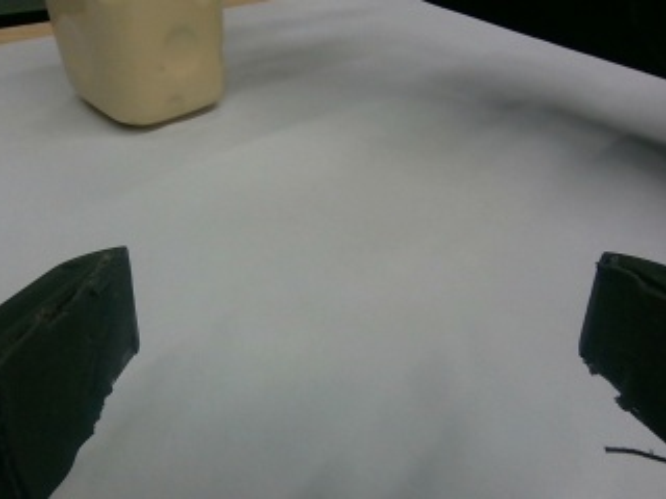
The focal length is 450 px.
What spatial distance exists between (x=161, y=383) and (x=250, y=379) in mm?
32

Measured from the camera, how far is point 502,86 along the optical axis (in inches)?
16.23

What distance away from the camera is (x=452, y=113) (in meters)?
0.357

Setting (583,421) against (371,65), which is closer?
(583,421)

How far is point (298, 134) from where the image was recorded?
0.305 metres

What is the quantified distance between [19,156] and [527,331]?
0.925 ft

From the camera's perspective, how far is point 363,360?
0.590 feet

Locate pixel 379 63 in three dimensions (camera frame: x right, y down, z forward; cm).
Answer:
(4.3, -17.2, 41.7)

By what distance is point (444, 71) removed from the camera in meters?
0.421

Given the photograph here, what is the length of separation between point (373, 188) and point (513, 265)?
0.290ft

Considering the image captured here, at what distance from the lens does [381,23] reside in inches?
19.81

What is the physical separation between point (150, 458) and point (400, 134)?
0.257m

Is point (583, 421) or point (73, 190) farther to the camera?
point (73, 190)

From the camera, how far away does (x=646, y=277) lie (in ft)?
0.250

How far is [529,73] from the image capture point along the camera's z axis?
0.443 metres

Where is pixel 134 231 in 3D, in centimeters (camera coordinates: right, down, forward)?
(-9.7, -0.9, 21.6)

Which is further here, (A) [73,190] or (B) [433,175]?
(B) [433,175]

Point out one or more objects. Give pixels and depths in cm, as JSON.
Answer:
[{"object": "cup", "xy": [140, 57], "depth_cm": 25.0}]
